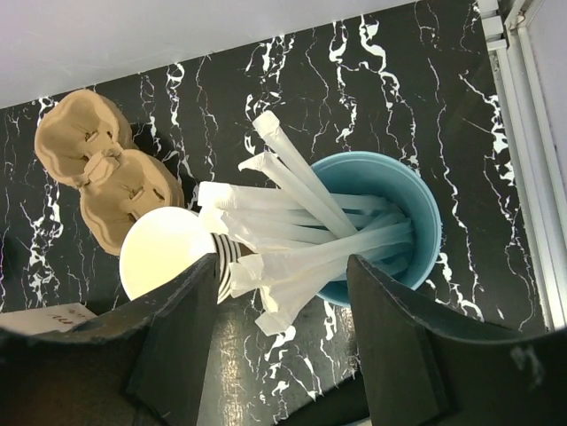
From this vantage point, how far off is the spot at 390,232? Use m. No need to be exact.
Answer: Roughly 0.30 m
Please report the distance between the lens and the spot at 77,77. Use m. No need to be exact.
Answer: Roughly 0.48 m
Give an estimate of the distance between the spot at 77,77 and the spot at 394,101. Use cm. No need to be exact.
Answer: Roughly 43 cm
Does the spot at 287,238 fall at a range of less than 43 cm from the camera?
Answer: Yes
